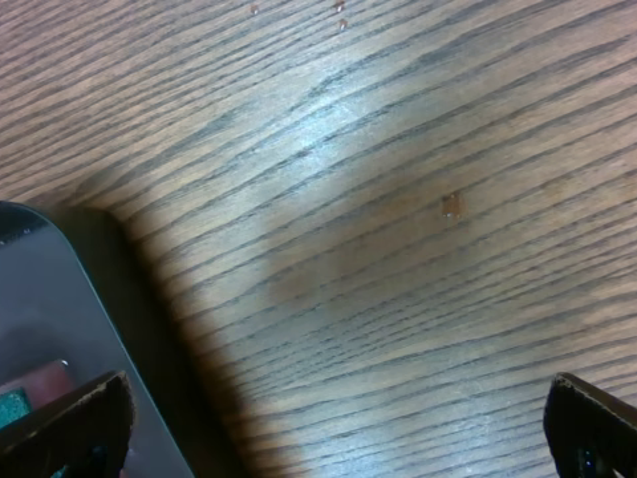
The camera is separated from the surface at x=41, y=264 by 191 millimeters.
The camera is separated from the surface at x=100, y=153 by 181 millimeters.
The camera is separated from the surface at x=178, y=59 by 170 millimeters.
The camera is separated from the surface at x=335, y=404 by 193 millimeters.
